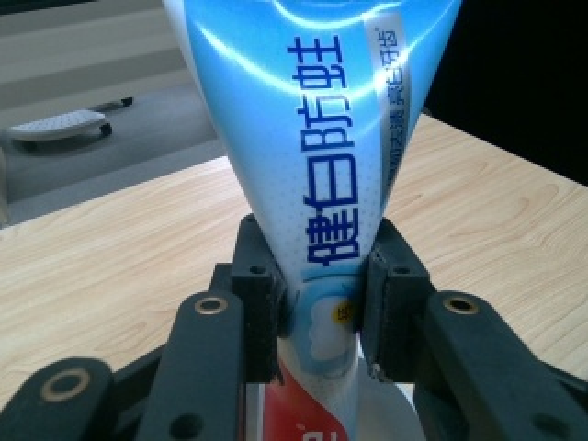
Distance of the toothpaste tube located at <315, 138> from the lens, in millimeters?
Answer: 77 mm.
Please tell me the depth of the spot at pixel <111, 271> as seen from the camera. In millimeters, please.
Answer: 323 mm.
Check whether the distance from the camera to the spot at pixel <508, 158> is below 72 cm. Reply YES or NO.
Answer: YES.
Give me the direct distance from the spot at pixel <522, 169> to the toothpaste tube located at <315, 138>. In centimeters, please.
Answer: 41.2 cm.
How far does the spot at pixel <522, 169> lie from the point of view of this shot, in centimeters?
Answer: 41.8 cm.
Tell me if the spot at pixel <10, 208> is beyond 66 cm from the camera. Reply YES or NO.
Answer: YES.
